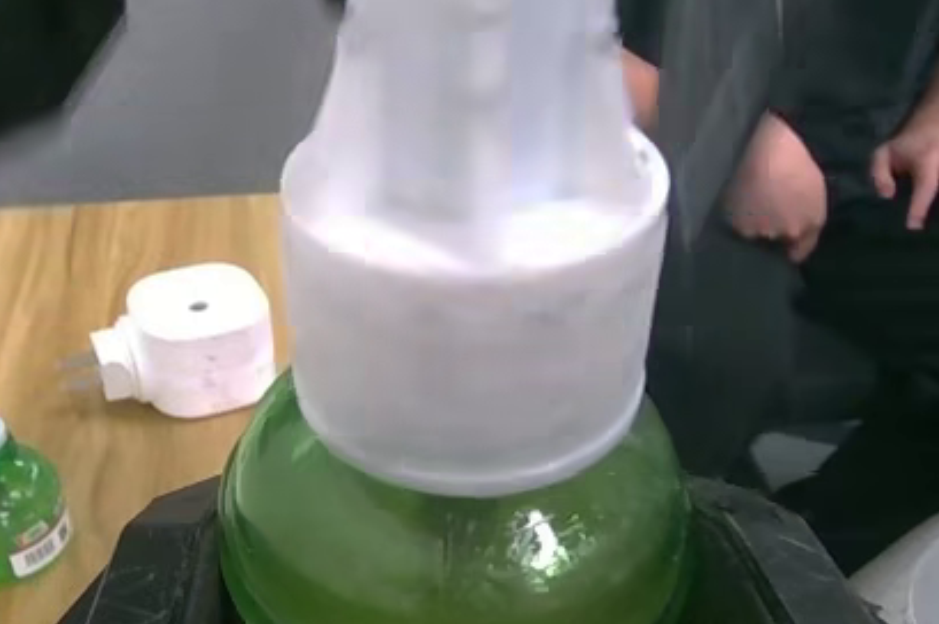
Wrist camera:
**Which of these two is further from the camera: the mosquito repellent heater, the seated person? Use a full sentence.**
Comparing how far the mosquito repellent heater and the seated person are from the camera, the farther is the seated person.

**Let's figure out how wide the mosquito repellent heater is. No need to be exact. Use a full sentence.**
Side to side, the width of the mosquito repellent heater is about 7 cm.

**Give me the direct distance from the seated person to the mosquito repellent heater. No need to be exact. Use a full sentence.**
The seated person and the mosquito repellent heater are 86 cm apart.

